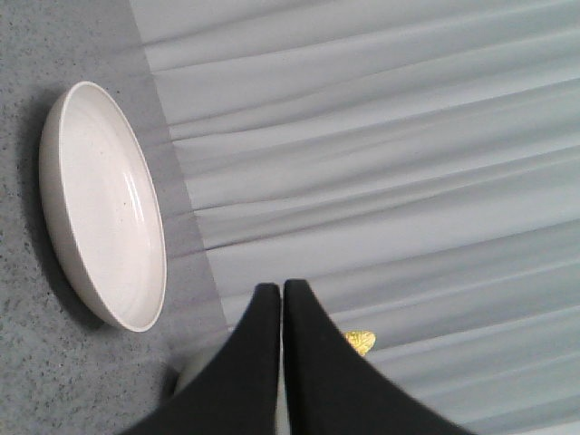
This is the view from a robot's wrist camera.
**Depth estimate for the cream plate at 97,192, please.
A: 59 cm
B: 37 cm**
B

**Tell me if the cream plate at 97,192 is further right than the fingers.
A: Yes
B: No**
B

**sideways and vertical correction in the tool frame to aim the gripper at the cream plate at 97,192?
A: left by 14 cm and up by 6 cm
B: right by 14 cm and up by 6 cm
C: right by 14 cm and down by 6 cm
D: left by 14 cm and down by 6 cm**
D

